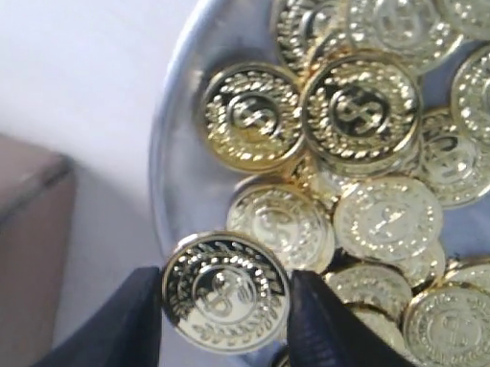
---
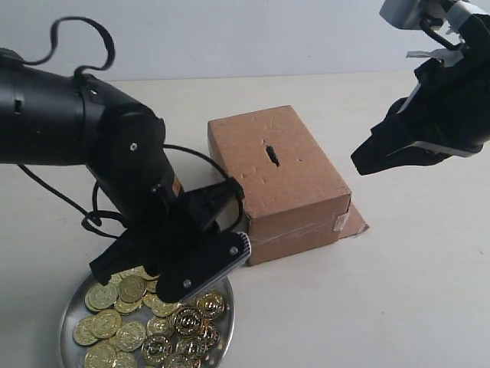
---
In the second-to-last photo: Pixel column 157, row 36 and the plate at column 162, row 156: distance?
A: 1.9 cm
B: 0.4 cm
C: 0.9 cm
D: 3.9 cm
D: 3.9 cm
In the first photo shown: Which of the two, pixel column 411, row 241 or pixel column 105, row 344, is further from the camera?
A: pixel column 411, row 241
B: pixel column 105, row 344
A: pixel column 411, row 241
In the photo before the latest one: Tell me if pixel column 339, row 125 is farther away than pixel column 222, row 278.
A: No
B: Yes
B: Yes
